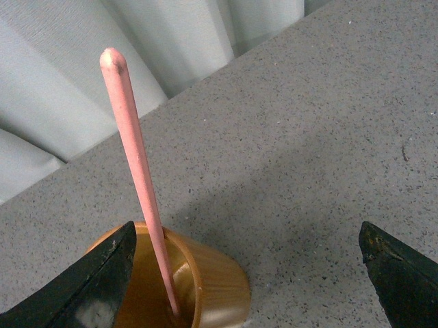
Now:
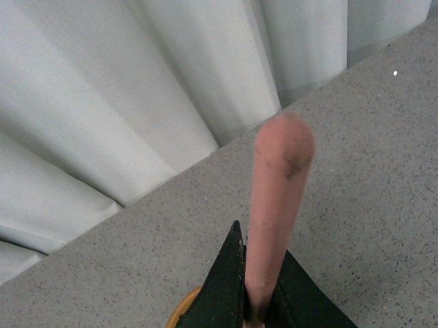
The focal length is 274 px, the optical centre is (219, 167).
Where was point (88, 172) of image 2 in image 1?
[19, 123]
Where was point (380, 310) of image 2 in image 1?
[310, 255]
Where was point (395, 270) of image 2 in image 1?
[329, 218]
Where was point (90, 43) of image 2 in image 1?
out of view
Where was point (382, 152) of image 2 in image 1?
[328, 104]
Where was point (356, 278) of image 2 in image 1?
[292, 226]
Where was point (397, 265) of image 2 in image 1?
[331, 213]
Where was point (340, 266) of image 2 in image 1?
[278, 215]
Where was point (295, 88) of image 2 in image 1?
[251, 39]
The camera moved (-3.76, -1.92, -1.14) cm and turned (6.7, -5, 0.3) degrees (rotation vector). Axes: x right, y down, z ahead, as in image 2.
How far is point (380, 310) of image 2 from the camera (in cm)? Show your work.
Same point in image 1: (310, 255)
Lens distortion: small
Without the rotation = (310, 255) rotated by (-6.7, 5, -0.3) degrees = (343, 295)
Shift in x = 343 - 380 = -37 px
Pixels from centre = 343 - 219 = 124 px
Depth = (focal length · move right - pixels from centre · move ahead) / shift = (274 · (-3.76) - 124 · (-1.14)) / (-37) = (-1030.24 - (-141.36)) / (-37) = -888.88 / (-37) = 24.0 cm
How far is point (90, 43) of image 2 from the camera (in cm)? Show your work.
Same point in image 1: out of view, so can't triangulate
Depth by eye ≈ 22.3 cm
